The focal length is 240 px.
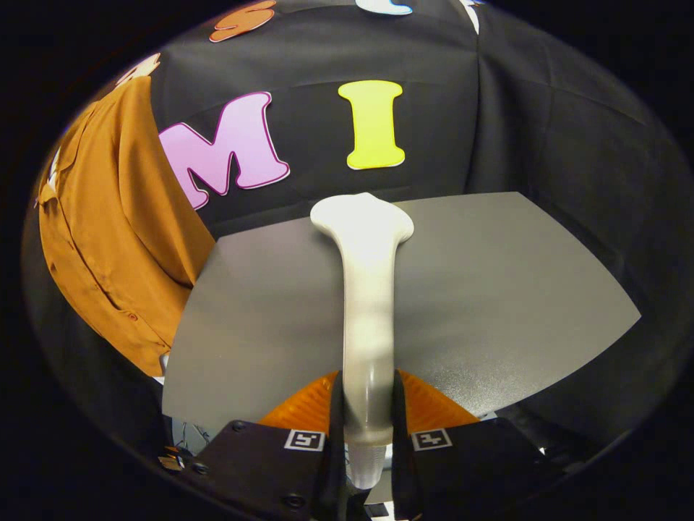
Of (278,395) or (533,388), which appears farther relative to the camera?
(278,395)

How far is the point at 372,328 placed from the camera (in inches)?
5.35

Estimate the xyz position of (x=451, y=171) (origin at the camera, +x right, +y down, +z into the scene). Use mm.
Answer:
(338, -345, 684)

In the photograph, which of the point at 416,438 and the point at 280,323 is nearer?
the point at 416,438

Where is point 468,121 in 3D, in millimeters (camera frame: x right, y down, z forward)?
(358, -506, 540)

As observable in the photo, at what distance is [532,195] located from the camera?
45.2cm

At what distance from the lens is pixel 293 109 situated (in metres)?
0.477

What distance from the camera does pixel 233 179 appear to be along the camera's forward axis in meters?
0.577

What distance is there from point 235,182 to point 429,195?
2.028ft

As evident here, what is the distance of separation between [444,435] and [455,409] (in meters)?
0.028

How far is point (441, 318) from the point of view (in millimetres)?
172

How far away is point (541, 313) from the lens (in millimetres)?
144

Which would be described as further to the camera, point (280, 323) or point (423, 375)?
point (280, 323)

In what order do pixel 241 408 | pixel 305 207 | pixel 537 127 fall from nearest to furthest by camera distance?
pixel 241 408 < pixel 537 127 < pixel 305 207

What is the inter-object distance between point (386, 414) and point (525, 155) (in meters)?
0.685

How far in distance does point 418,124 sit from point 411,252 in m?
0.551

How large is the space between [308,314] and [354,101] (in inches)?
23.57

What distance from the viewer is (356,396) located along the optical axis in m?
0.107

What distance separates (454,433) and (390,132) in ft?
2.304

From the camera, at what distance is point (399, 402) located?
9.1cm

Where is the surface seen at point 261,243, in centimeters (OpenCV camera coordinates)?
(-11.9, -2.8, 31.4)

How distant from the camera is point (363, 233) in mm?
202

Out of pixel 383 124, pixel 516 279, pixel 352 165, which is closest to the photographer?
pixel 516 279
